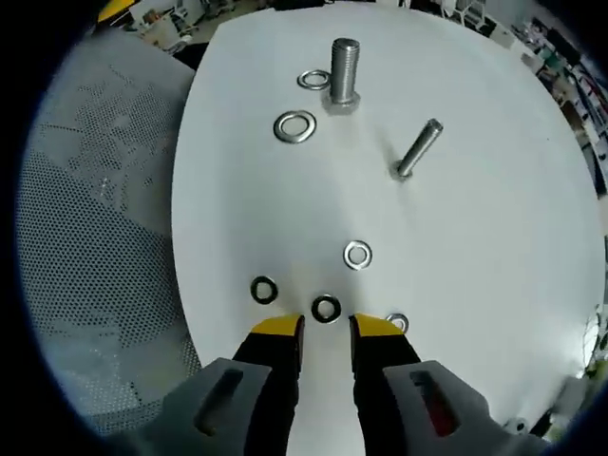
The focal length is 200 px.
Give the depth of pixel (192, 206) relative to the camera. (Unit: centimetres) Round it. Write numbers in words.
fourteen centimetres
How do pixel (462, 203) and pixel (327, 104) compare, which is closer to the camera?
pixel (462, 203)
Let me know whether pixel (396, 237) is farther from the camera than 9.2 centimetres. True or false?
true
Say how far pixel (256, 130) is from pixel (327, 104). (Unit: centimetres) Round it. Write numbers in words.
seven centimetres
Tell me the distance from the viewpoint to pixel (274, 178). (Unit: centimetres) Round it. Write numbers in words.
fifteen centimetres
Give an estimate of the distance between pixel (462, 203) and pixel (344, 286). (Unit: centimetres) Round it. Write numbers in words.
twelve centimetres
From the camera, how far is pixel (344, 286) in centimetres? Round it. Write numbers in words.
thirteen centimetres
